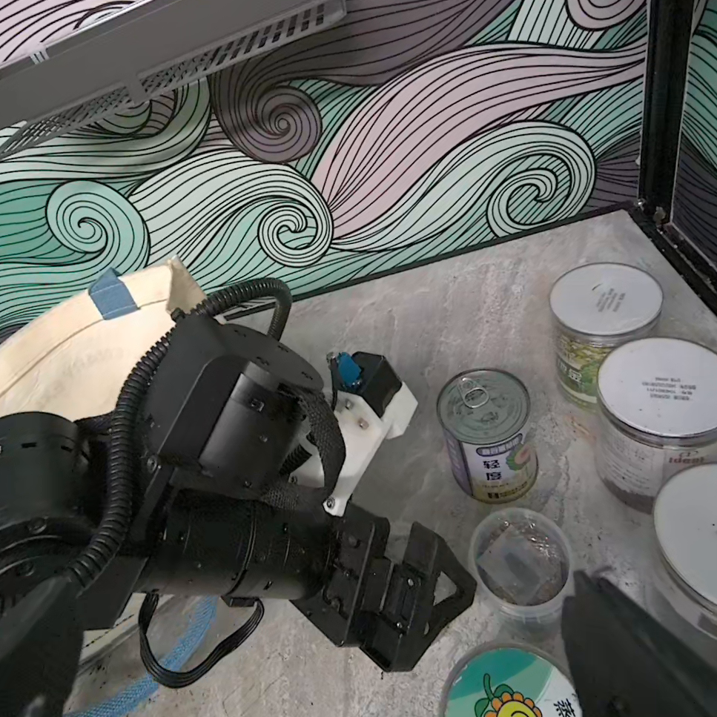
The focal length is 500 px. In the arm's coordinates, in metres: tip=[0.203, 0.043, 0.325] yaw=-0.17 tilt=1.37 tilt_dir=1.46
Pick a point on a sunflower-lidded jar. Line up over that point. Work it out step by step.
Sunflower-lidded jar: at (514, 713)
Spot straight below the gripper: below the picture
Offset right in the picture ≈ 0.033 m
Offset up in the picture ≈ 0.047 m
Picture right, in the arm's axes = (cos(yaw), sin(yaw)) = (cos(-0.17), sin(-0.17)) = (0.986, -0.169)
Picture up, in the arm's axes = (-sin(yaw), cos(yaw)) = (0.169, 0.986)
Move = offset right × picture right + offset up × picture up = 0.033 × (0.986, -0.169) + 0.047 × (0.169, 0.986) = (0.040, 0.041) m
New position = tip + move = (0.203, 0.043) + (0.040, 0.041) = (0.243, 0.084) m
Distance to move = √(0.040² + 0.041²) = 0.057 m
Lined up before the move (within 0.02 m)? 0.057 ≥ 0.02, so no
